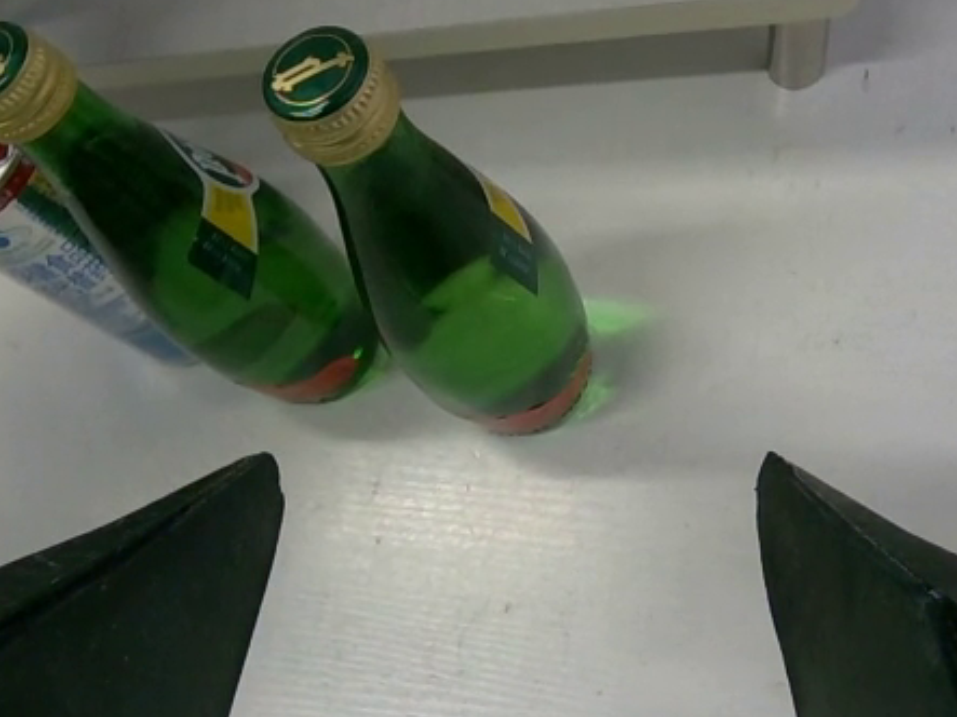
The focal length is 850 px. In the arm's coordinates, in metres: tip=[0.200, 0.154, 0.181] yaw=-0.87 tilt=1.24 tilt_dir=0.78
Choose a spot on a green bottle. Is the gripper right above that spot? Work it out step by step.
Green bottle: pixel (221, 260)
Where the gripper would land: (649, 590)
Error right in the image ≈ -0.116 m
Error up in the image ≈ 0.092 m
Image right, in the arm's axes = (cos(yaw), sin(yaw)) = (cos(-0.87), sin(-0.87)) = (0.645, -0.764)
Image up, in the arm's axes = (-sin(yaw), cos(yaw)) = (0.764, 0.645)
Move = error right × image right + error up × image up = -0.116 × (0.645, -0.764) + 0.092 × (0.764, 0.645) = (-0.005, 0.148) m
New position = tip + move = (0.200, 0.154) + (-0.005, 0.148) = (0.195, 0.302) m
Length of the move = √((-0.005)² + 0.148²) = 0.148 m
Lined up (within 0.02 m)? 0.148 ≥ 0.02, so no
